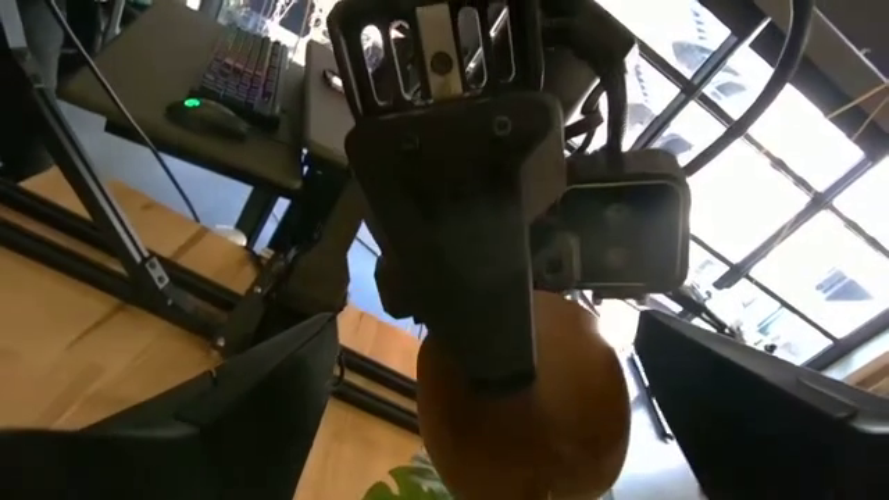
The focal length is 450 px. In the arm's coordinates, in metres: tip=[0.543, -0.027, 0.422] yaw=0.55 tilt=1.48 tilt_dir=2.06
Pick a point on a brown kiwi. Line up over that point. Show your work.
Brown kiwi: at (557, 403)
Going straight down, the gripper lands: below the image
Error right in the image ≈ 0.008 m
Error up in the image ≈ -0.025 m (measured parallel to the ground, though from here the point appears above the landing spot)
Image right, in the arm's axes = (cos(yaw), sin(yaw)) = (cos(0.55), sin(0.55)) = (0.853, 0.523)
Image up, in the arm's axes = (-sin(yaw), cos(yaw)) = (-0.523, 0.853)
Move = error right · image right + error up · image up = 0.008 · (0.853, 0.523) + (-0.025) · (-0.523, 0.853) = (0.020, -0.017) m
Target = tip + move = (0.543, -0.027) + (0.020, -0.017) = (0.563, -0.044) m
Distance to move = √(0.020² + (-0.017)²) = 0.026 m
Lined up before the move (within 0.02 m)? 0.026 ≥ 0.02, so no
